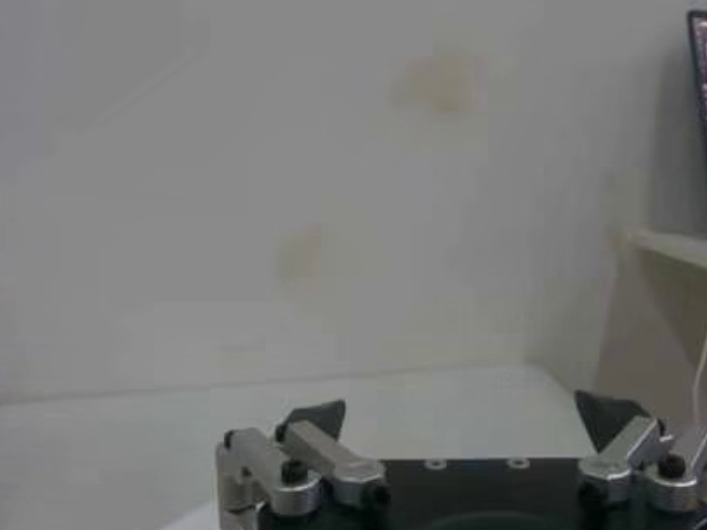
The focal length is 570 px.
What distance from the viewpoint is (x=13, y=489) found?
18.96 inches

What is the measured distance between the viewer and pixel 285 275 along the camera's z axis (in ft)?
2.111

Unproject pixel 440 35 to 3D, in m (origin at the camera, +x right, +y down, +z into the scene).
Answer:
(0.095, -0.246, 0.611)

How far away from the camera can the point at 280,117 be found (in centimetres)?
61.4

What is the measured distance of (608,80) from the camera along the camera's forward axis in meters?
0.635

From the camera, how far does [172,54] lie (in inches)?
23.42

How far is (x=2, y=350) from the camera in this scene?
634 mm

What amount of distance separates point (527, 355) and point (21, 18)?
629mm

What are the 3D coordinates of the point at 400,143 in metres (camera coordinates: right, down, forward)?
(0.053, -0.133, 0.628)

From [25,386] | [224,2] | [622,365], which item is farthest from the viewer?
[622,365]

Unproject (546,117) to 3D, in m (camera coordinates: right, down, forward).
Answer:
(0.222, -0.170, 0.637)

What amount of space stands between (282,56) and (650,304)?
1.739ft

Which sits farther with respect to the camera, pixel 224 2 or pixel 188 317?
pixel 188 317

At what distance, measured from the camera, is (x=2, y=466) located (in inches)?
20.42

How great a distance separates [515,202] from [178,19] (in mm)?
398

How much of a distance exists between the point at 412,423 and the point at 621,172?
1.280 ft

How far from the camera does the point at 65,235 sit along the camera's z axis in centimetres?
61.9

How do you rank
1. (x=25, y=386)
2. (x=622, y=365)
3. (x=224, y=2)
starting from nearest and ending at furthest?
(x=224, y=2) < (x=25, y=386) < (x=622, y=365)

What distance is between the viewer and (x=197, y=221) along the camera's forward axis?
0.626m

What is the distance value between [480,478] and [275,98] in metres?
0.523

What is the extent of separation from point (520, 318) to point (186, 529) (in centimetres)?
44.0

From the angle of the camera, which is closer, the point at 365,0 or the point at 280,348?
the point at 365,0

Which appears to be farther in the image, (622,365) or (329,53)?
(622,365)
